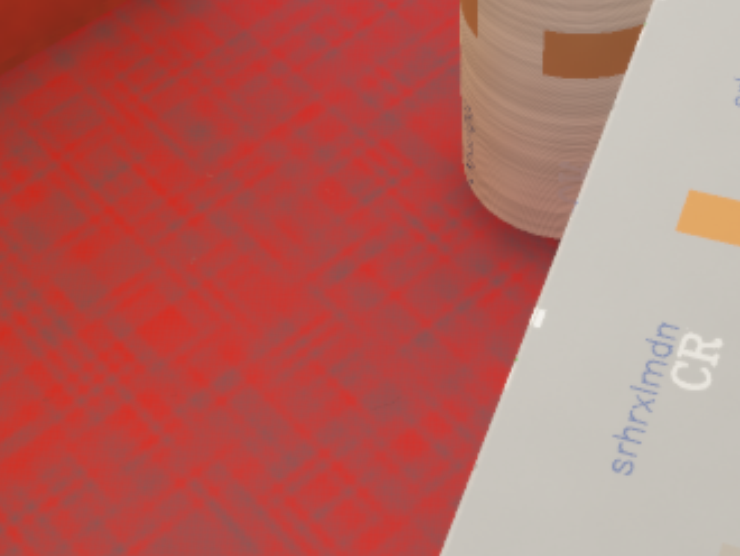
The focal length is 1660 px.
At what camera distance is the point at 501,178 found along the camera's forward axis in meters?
0.493

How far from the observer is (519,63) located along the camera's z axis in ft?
1.475

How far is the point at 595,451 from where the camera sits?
0.232 metres

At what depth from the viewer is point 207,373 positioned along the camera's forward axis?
0.489 meters

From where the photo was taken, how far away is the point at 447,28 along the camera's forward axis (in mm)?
567
